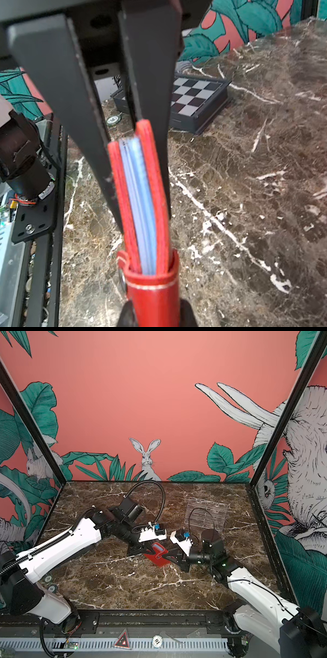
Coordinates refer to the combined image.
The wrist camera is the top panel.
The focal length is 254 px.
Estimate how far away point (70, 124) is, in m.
0.09
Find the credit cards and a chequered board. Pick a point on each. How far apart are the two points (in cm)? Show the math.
Credit cards: pixel (138, 190), depth ≈ 6.9 cm
Chequered board: pixel (198, 96), depth ≈ 48.7 cm
Difference in the image plane ≈ 16.3 cm
Depth difference = 48.7 - 6.9 = 41.8 cm
Distance = √(difference in the image plane² + depth difference²) = √(16.3² + 41.8²) = 44.9 cm
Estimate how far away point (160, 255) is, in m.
0.07
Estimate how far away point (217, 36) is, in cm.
69.7
